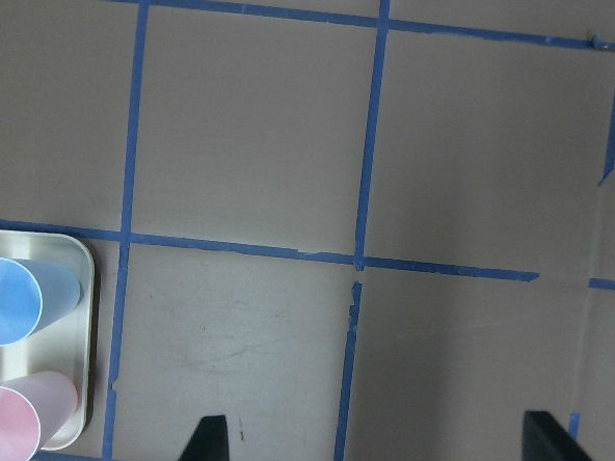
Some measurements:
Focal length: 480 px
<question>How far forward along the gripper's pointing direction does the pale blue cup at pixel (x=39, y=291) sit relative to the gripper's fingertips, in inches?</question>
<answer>9.7in.</answer>
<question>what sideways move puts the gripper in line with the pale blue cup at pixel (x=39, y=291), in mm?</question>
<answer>266mm left.</answer>
